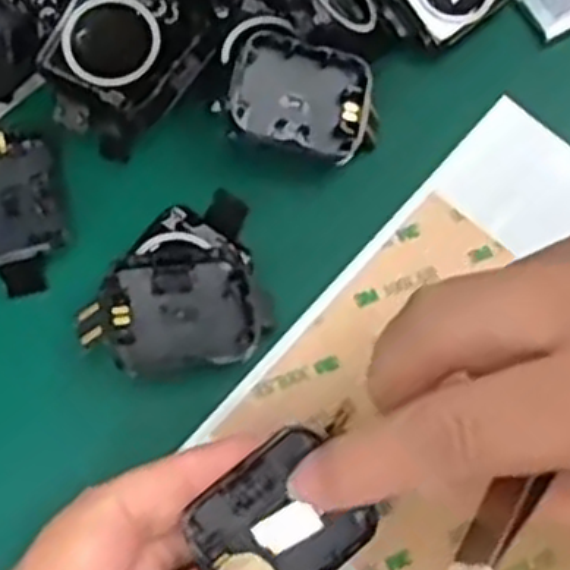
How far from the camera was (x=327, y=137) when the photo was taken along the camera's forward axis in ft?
0.992

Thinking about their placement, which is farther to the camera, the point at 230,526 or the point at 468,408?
the point at 230,526

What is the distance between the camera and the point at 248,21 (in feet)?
1.015

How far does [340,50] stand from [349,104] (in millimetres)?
16

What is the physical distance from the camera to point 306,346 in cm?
29.4

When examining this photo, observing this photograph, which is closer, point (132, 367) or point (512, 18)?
point (132, 367)

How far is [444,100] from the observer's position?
32.0cm

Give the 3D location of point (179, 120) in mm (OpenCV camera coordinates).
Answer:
(-32, -50, 305)

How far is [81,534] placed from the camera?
0.224 metres

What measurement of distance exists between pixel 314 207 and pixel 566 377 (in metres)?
0.129

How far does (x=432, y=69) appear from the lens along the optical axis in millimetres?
320

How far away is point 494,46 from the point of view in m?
0.325

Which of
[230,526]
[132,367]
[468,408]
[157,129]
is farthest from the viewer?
[157,129]

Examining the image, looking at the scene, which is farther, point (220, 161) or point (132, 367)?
point (220, 161)

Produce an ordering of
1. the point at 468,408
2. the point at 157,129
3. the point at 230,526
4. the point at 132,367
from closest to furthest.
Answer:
the point at 468,408, the point at 230,526, the point at 132,367, the point at 157,129

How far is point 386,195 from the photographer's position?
1.031 feet

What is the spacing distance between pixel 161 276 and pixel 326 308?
0.163ft

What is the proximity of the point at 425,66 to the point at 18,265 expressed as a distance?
0.463 ft

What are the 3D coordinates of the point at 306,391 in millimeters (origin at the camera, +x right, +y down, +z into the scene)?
(6, 30, 288)

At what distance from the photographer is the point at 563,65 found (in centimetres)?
32.6

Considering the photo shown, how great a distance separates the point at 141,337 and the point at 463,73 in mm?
134

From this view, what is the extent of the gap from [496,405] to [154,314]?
111mm

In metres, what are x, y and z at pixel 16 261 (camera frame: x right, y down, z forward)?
(-0.078, -0.007, 0.289)
